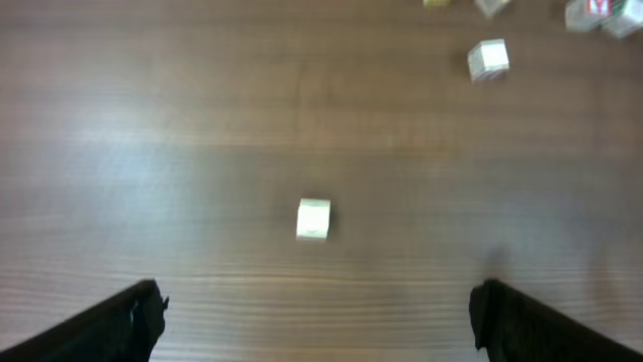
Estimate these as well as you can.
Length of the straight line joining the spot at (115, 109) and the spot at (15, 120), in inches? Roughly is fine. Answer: ~4 in
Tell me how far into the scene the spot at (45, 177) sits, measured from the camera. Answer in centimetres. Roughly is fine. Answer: ~34 cm
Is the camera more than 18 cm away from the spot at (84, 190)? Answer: Yes
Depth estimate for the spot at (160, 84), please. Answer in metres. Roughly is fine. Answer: ~0.36 m
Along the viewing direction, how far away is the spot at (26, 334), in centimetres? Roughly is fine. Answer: ~32 cm
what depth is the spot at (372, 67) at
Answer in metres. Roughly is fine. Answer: ~0.39 m
